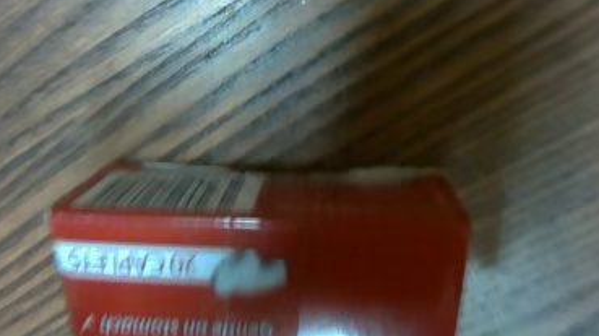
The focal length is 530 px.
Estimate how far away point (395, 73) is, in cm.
10.3
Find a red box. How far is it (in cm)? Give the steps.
Location: (262, 286)
Edges: (72, 321), (455, 321)
Size in the image = 455 − 72 = 383 px
Physical size ≈ 6.6 cm
Depth = focal length × physical size / size in the image = 530 × 6.6 / 383 = 9.1 cm
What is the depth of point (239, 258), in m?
0.086
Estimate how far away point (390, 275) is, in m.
0.085
